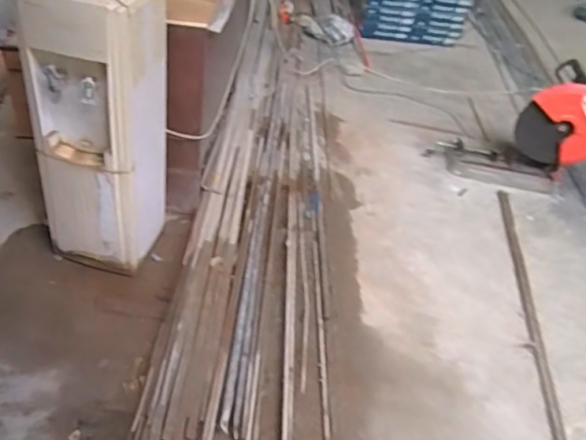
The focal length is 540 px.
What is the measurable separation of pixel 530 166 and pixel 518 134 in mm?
151

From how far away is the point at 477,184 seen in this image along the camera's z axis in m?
2.548

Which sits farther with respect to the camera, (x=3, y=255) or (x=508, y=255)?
(x=508, y=255)

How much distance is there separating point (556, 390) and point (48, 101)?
1723 millimetres

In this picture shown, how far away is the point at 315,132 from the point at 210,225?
3.084ft

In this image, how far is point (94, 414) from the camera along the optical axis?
4.687ft

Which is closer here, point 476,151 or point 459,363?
point 459,363

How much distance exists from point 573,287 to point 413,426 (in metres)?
0.918

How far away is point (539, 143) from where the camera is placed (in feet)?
8.317

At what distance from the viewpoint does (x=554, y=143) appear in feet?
8.166

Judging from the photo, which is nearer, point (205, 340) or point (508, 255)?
point (205, 340)

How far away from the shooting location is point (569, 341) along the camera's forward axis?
1933 millimetres

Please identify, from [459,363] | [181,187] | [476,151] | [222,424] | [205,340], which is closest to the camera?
[222,424]

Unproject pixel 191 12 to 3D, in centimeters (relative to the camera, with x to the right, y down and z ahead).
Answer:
(-32.2, -64.7, 164.3)

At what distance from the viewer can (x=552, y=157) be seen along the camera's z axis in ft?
8.278

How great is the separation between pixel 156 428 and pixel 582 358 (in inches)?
54.07

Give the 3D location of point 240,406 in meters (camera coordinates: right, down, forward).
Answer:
(-0.150, 0.508, 1.473)

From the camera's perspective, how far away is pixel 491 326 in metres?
1.919

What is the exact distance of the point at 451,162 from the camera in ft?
8.680

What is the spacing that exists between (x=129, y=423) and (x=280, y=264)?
29.59 inches

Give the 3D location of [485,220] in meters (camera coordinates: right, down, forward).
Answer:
(0.776, 0.000, 2.382)

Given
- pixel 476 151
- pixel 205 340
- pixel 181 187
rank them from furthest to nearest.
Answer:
pixel 476 151 → pixel 181 187 → pixel 205 340

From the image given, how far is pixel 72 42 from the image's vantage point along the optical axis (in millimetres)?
1283
